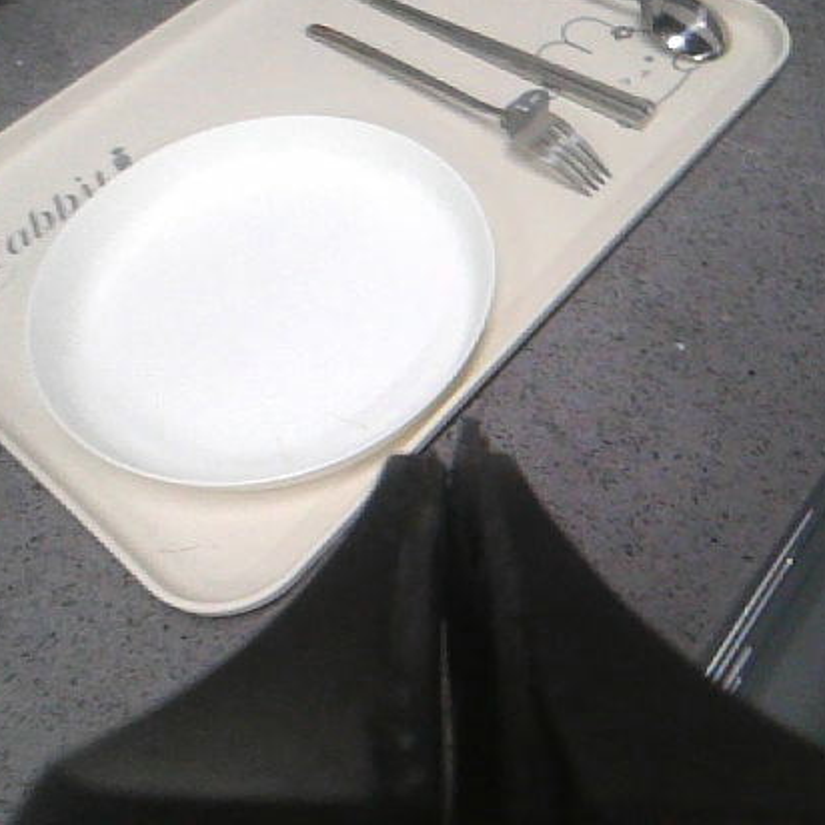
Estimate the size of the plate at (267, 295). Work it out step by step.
True size ≈ 18.1 cm
Opposite edges: (31, 301), (489, 301)
Size in pixels = 489 - 31 = 458 px
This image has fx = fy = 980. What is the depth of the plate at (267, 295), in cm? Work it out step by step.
Depth = focal length * true size / size in pixels = 980 * 18.1 / 458 = 38.7 cm
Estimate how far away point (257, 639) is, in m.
0.076
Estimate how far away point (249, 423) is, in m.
0.365
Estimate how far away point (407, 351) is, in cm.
37.9
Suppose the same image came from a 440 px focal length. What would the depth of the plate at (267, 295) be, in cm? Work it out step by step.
Depth = focal length * true size / size in pixels = 440 * 18.1 / 458 = 17.4 cm
